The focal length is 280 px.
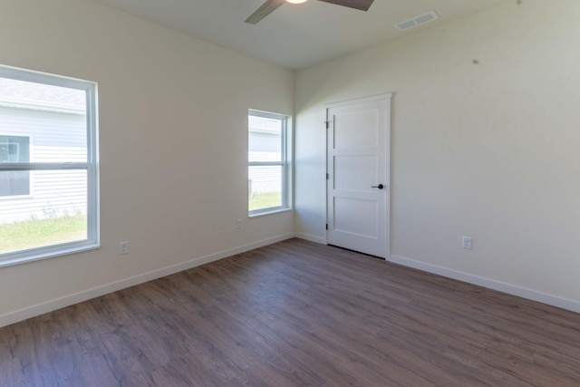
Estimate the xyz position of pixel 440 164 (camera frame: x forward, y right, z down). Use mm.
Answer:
(3217, 1723, -331)

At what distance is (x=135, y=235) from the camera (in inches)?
119

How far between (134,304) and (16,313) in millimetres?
868

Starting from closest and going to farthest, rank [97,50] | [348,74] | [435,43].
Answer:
[97,50] → [435,43] → [348,74]

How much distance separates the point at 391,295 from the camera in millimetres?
2777

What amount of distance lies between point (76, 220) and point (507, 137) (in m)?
4.29

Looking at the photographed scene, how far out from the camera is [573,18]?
7.89 feet

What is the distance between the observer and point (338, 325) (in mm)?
2271

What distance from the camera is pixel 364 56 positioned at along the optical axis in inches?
149

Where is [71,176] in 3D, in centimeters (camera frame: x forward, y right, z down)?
(268, -208, -16)

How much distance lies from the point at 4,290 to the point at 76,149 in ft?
4.29

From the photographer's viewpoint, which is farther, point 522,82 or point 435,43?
point 435,43

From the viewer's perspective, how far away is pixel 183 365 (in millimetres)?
1832

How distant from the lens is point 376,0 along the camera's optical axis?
263 cm

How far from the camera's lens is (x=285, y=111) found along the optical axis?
4.59 meters

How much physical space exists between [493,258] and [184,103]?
3796mm

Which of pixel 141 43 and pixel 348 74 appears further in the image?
pixel 348 74

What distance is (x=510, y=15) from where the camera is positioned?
8.81 ft

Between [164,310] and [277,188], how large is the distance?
268cm

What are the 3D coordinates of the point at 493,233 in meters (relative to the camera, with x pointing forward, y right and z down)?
(2.90, 2.09, 0.41)

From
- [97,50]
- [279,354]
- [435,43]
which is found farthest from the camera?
[435,43]

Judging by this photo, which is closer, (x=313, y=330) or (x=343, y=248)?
(x=313, y=330)

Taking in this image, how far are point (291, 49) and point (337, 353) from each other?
3.55 m
